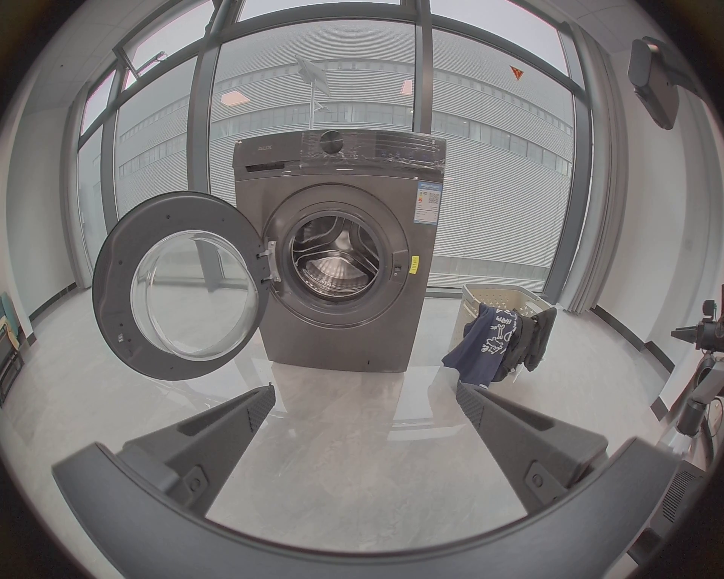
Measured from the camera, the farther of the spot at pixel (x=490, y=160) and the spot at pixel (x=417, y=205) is the spot at pixel (x=490, y=160).
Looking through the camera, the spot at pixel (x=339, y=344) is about 70.5 cm away.
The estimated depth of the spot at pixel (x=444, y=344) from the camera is 95.1 cm.
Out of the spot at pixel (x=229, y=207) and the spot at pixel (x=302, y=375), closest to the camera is the spot at pixel (x=229, y=207).
